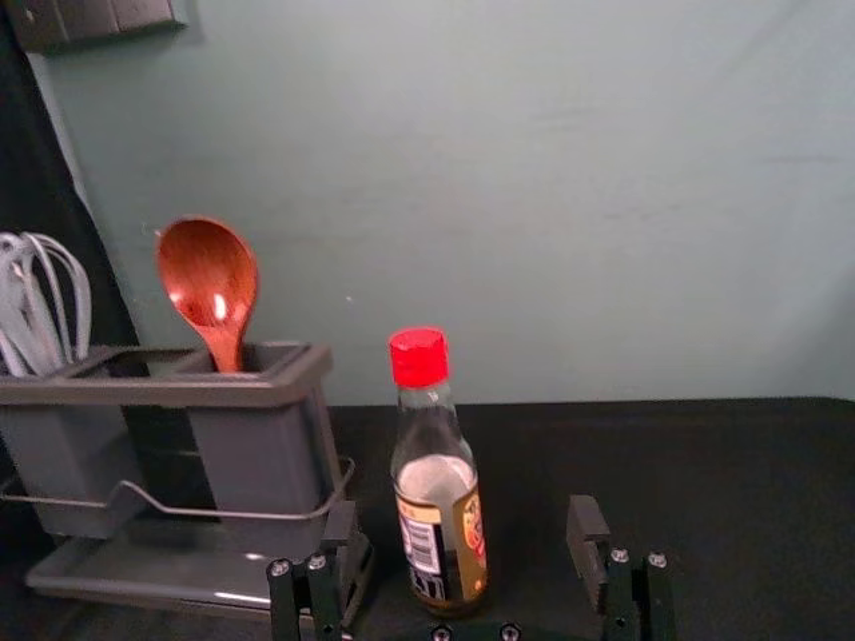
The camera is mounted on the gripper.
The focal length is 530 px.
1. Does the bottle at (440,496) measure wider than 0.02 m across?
Yes
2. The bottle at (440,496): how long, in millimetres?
164 mm
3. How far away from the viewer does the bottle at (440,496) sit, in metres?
0.274 m
